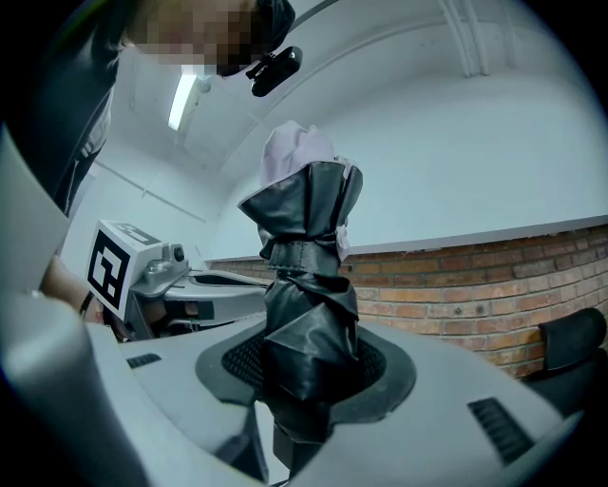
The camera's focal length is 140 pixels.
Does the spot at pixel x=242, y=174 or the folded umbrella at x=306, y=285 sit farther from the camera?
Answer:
spot at pixel x=242, y=174
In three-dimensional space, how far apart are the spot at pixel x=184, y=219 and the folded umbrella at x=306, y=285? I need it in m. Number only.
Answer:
3.022
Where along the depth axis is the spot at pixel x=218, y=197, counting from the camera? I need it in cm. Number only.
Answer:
263.7
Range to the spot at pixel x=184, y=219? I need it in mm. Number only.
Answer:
2123
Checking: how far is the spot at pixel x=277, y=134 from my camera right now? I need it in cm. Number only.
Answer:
10.9
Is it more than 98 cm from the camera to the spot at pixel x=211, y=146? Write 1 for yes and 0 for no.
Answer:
1
